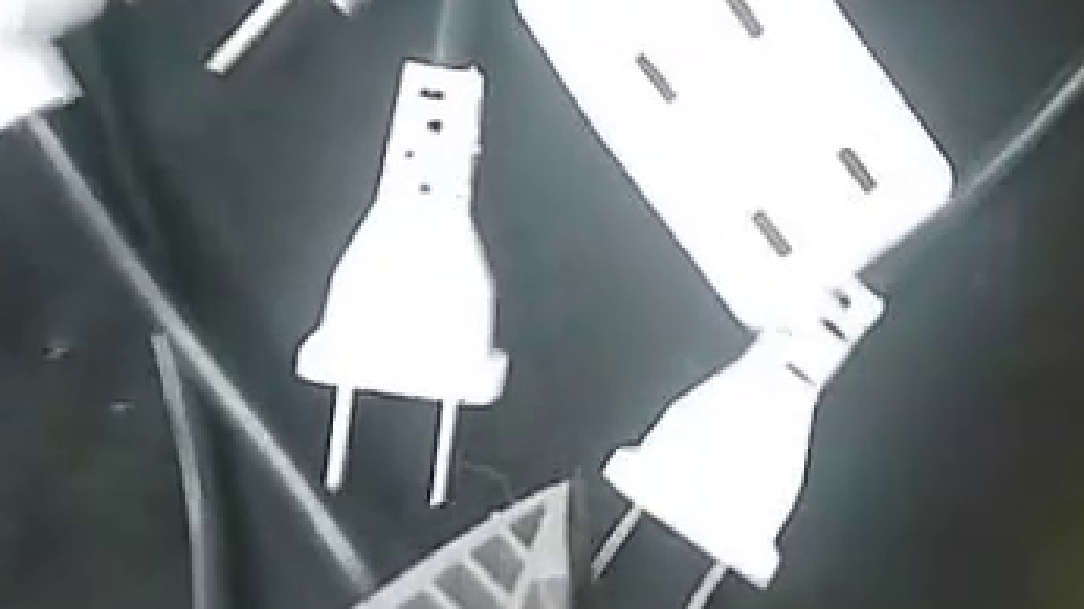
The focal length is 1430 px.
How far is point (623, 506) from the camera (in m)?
0.18
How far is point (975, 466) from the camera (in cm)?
18.1
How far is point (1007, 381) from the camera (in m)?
0.18
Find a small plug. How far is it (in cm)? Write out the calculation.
Pixel: (406, 318)
Edges: (343, 258), (494, 313)
Apparent span = sqrt((494 - 343)^2 + (313 - 258)^2) = 161 px
Physical span: about 1.8 cm
Distance from the camera = focal length * physical span / apparent span = 1430 * 1.8 / 161 = 16.0 cm
